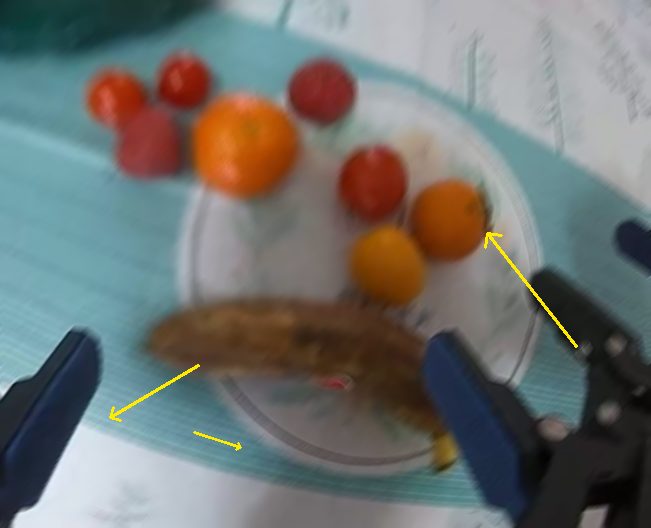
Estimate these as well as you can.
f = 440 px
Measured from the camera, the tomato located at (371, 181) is 19.1 centimeters away.
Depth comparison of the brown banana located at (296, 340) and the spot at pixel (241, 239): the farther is the spot at pixel (241, 239).
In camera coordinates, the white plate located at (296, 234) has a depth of 20.2 centimeters.
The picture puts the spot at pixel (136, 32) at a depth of 19.6 centimeters.
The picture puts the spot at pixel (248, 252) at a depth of 19.4 centimeters.
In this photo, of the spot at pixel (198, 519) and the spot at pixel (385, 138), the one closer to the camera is the spot at pixel (198, 519).
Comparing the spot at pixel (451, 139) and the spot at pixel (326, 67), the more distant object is the spot at pixel (451, 139).
